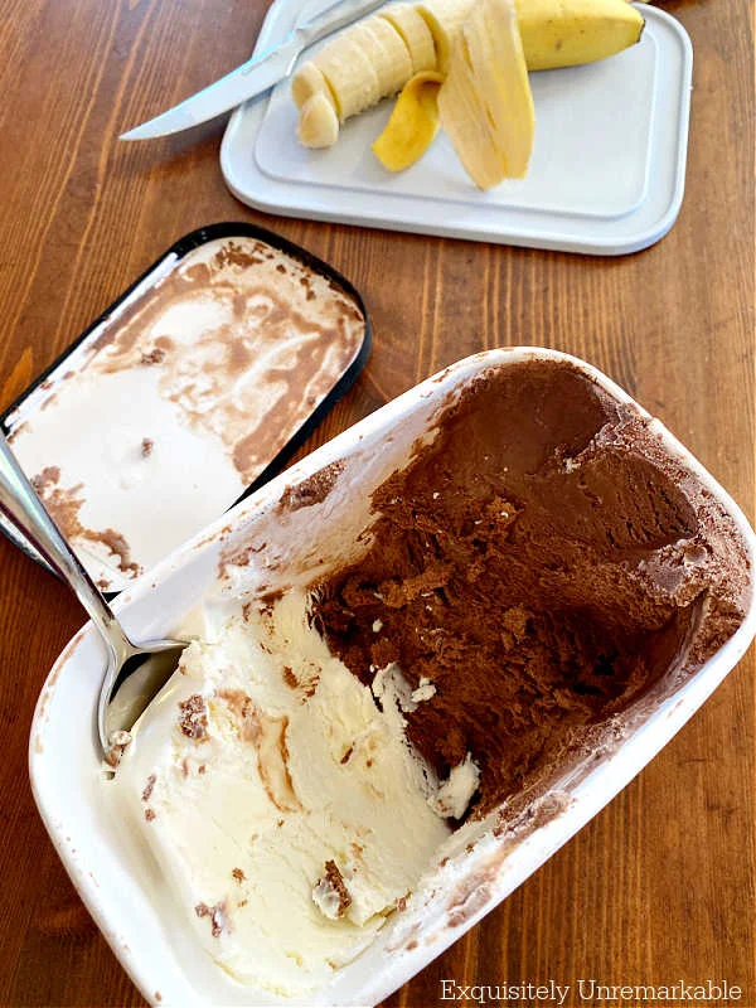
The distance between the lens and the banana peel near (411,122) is 512 mm.
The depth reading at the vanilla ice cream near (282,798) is 392 mm.
